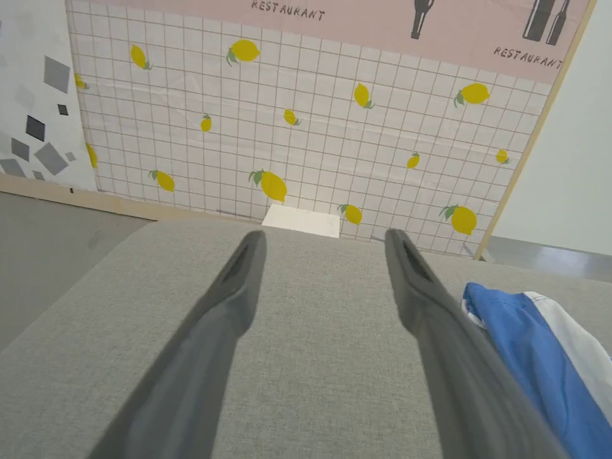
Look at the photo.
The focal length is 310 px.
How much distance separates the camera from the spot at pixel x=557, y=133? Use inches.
It's roughly 38.0 in from the lens.

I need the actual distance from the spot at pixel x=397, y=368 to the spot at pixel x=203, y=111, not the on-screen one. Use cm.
That's roughly 82.6 cm.

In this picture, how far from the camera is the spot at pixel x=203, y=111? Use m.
Looks like 0.865 m.

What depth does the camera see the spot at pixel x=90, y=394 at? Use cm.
Approximately 23.2 cm.

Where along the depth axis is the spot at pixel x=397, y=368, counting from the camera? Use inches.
The depth is 10.7 in.

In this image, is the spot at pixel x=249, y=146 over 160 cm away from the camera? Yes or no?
no

